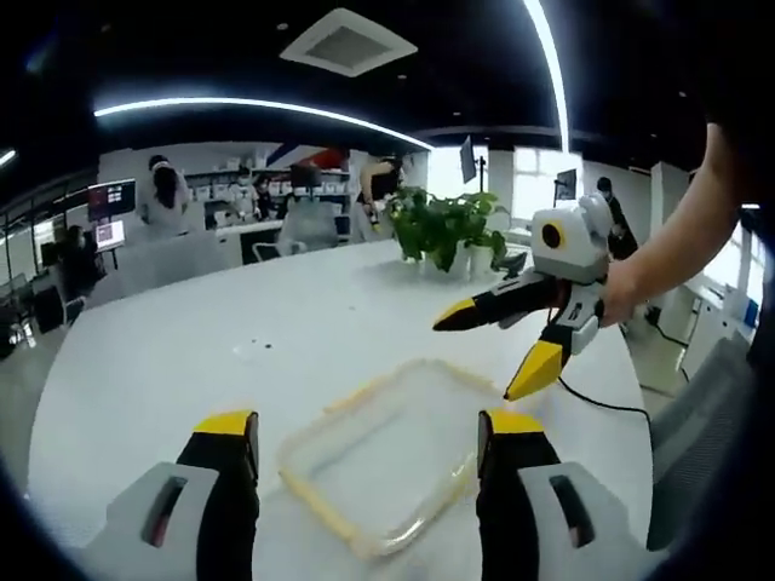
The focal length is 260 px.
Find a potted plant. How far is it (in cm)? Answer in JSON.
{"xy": [448, 230], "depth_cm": 67.4}
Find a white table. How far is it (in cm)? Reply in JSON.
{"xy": [218, 327], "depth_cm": 43.7}
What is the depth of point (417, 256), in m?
0.82
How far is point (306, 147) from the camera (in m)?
4.72
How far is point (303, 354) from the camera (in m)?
0.38
